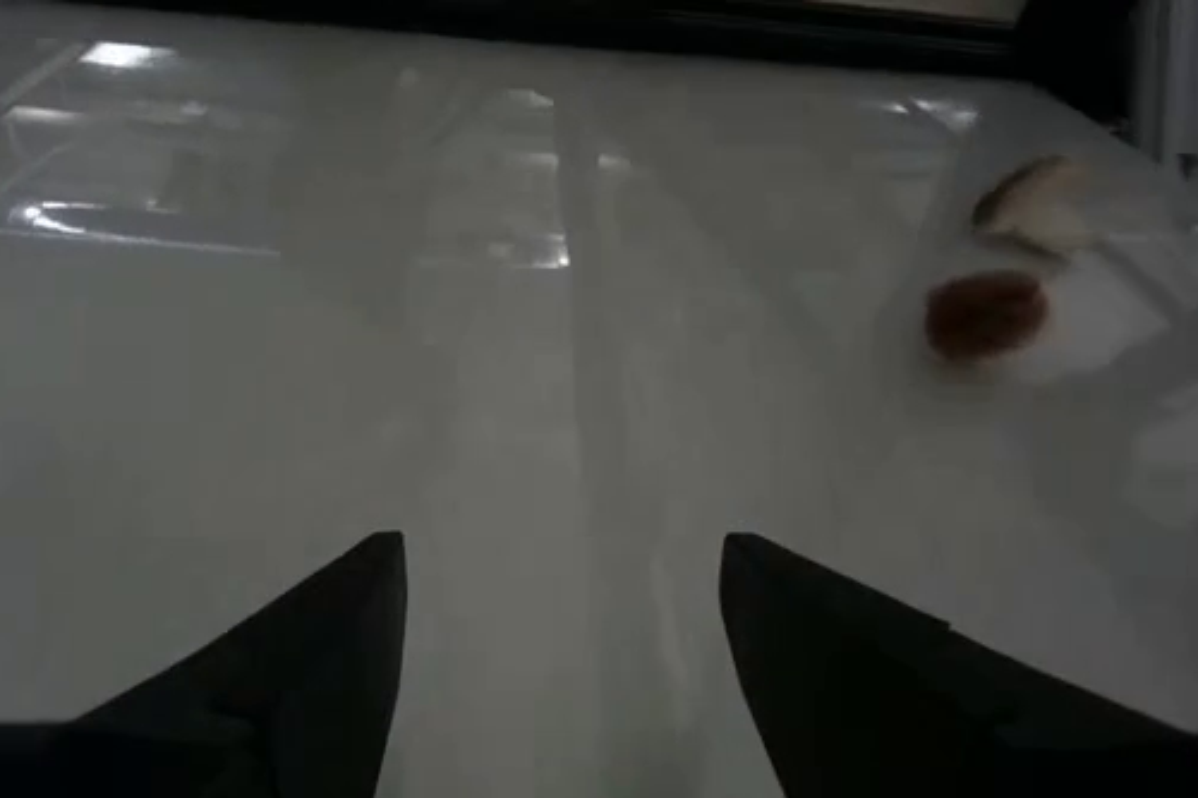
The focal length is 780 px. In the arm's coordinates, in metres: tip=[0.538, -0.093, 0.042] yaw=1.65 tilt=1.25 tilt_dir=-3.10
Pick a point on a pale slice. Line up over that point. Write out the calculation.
Pale slice: pixel (1036, 197)
Where the gripper would land: (541, 712)
Error right in the picture ≈ 0.158 m
Error up in the picture ≈ 0.164 m
Picture right, in the arm's axes = (cos(yaw), sin(yaw)) = (cos(1.65), sin(1.65)) = (-0.079, 0.997)
Picture up, in the arm's axes = (-sin(yaw), cos(yaw)) = (-0.997, -0.079)
Move = error right * picture right + error up * picture up = 0.158 * (-0.079, 0.997) + 0.164 * (-0.997, -0.079) = (-0.176, 0.145) m
New position = tip + move = (0.538, -0.093) + (-0.176, 0.145) = (0.362, 0.052) m
Distance to move = sqrt((-0.176)^2 + 0.145^2) = 0.228 m
Lined up before the move (within 0.02 m)? 0.228 >= 0.02, so no
